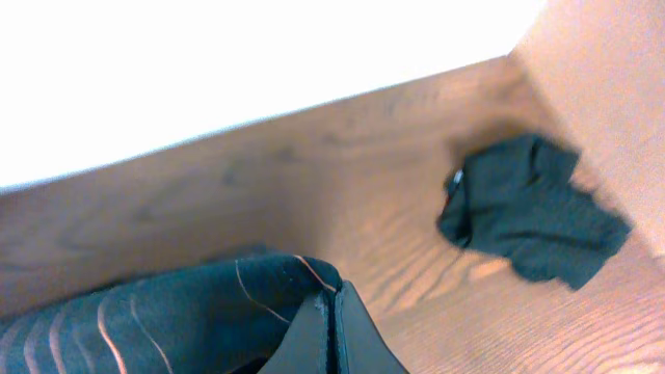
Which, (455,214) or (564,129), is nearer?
(455,214)

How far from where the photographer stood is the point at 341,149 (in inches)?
21.19

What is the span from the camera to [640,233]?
0.498 metres

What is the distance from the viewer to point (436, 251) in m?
0.481

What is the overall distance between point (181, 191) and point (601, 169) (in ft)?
2.134

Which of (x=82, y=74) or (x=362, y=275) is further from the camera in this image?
(x=362, y=275)

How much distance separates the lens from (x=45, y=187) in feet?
1.641

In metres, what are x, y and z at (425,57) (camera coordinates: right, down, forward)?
(0.160, -0.213, 0.560)

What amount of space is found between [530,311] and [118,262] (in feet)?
1.867

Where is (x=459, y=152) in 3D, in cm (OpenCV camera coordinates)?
(21.0, -5.3, 54.2)

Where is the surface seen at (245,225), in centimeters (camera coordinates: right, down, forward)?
(-12.1, 5.9, 48.8)

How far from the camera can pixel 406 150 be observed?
21.32 inches

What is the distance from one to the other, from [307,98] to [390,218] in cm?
23.5

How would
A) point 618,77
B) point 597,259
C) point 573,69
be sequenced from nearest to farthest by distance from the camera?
point 597,259 → point 618,77 → point 573,69

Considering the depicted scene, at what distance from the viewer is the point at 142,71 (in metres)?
0.395

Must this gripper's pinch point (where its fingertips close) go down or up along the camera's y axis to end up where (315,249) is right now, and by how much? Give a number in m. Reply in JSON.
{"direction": "down", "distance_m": 0.057}

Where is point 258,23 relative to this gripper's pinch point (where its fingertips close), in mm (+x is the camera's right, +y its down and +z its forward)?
(-83, -224, 298)

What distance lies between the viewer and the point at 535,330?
1.461 feet

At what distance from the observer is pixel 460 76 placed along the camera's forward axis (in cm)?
59.9

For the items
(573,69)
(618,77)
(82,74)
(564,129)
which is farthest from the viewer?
(564,129)

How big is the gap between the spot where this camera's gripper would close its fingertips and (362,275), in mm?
385

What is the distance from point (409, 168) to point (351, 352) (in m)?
0.487

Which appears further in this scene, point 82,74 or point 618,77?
point 618,77

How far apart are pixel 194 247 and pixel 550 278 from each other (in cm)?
49.1

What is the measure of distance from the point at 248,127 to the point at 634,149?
56.6 centimetres

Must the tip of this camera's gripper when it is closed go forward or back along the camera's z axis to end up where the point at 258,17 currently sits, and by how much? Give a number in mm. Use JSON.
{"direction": "forward", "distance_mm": 291}

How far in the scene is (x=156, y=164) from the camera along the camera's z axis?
20.47 inches
